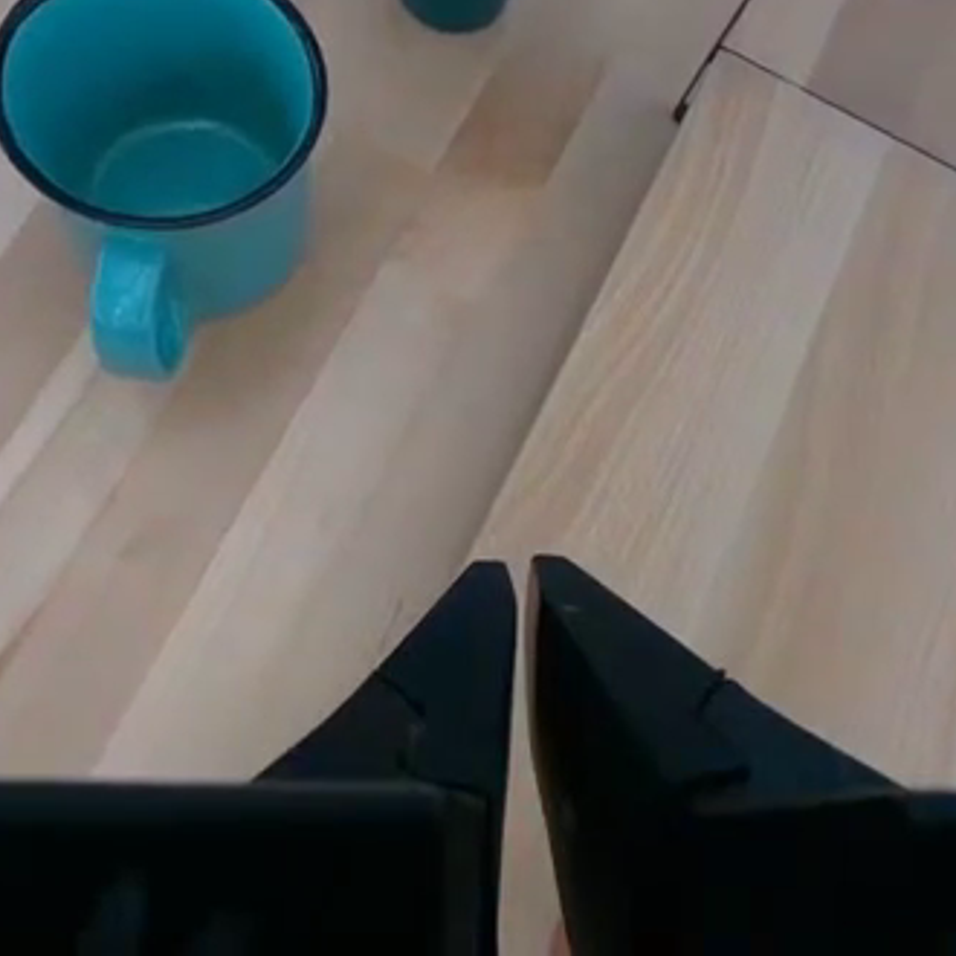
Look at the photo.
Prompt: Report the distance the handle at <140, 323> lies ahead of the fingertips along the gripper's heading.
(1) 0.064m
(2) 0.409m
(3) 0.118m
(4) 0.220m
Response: 4

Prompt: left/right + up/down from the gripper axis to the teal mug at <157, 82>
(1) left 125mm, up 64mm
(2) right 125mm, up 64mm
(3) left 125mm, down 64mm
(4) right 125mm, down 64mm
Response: 1

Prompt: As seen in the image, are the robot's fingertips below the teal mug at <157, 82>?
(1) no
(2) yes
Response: 2

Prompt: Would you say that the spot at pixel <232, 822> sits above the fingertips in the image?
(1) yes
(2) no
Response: 2

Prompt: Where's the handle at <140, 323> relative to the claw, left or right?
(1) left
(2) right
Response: 1

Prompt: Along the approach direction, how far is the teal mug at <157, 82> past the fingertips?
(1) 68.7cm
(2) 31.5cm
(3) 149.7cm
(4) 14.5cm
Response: 2

